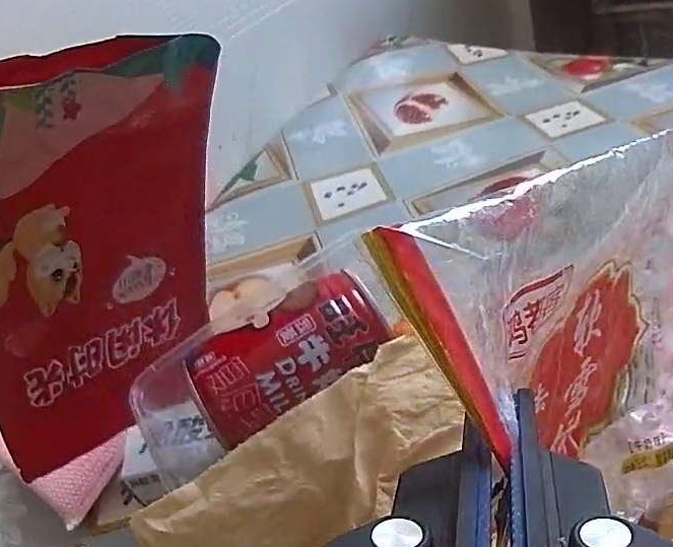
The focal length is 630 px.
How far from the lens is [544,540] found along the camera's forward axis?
0.257 feet

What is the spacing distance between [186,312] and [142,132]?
107 millimetres

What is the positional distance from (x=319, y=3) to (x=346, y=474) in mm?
618

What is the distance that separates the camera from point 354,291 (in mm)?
279

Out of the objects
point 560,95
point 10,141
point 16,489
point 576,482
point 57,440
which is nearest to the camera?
point 576,482

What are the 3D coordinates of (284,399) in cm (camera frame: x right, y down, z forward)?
(-2.3, 5.2, 26.1)

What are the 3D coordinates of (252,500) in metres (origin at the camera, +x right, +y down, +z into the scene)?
(-0.036, 0.087, 0.233)

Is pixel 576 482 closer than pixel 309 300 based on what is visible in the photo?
Yes

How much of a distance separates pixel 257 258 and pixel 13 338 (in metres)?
0.252

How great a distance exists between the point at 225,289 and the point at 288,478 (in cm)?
25.9

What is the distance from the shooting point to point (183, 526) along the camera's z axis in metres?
0.232

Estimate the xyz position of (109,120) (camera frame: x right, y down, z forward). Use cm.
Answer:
(-10.0, -6.3, 25.1)

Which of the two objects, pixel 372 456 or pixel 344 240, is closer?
pixel 372 456

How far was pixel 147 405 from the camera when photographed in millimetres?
281

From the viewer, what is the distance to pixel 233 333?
0.920 ft

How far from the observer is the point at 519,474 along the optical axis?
9.3cm

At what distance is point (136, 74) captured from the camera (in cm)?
24.8

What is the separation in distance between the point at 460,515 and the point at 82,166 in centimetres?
22.5

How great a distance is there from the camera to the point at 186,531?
233 mm

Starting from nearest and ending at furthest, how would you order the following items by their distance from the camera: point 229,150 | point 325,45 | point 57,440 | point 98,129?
point 98,129 < point 57,440 < point 229,150 < point 325,45

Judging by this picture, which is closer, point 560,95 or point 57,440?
point 57,440

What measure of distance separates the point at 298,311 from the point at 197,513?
0.097 meters

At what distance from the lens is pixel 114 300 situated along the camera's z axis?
300mm
